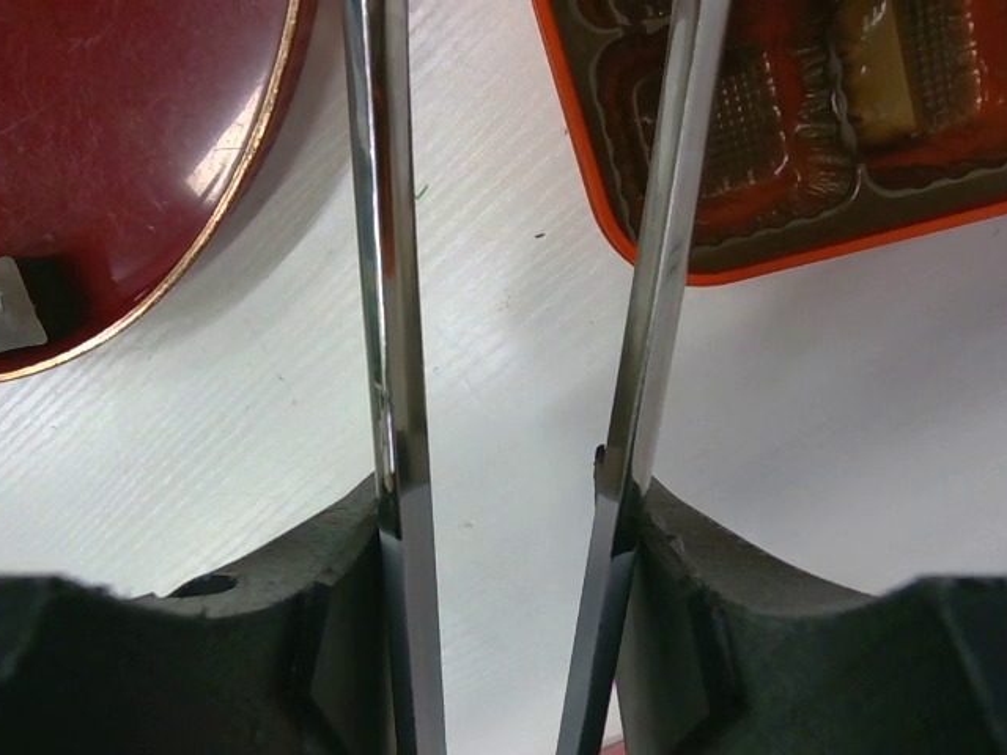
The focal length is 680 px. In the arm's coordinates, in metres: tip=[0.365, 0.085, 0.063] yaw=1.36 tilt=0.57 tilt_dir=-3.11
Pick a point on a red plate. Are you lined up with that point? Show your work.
Red plate: at (73, 118)
Where the gripper would land: (540, 375)
Error right in the image ≈ -0.137 m
Error up in the image ≈ 0.073 m
Image right, in the arm's axes = (cos(yaw), sin(yaw)) = (cos(1.36), sin(1.36)) = (0.209, 0.978)
Image up, in the arm's axes = (-sin(yaw), cos(yaw)) = (-0.978, 0.209)
Move = error right * image right + error up * image up = -0.137 * (0.209, 0.978) + 0.073 * (-0.978, 0.209) = (-0.100, -0.119) m
Goal = tip + move = (0.365, 0.085) + (-0.100, -0.119) = (0.265, -0.034) m
Distance to move = sqrt((-0.100)^2 + (-0.119)^2) = 0.155 m
Lined up (within 0.02 m)? 0.155 >= 0.02, so no
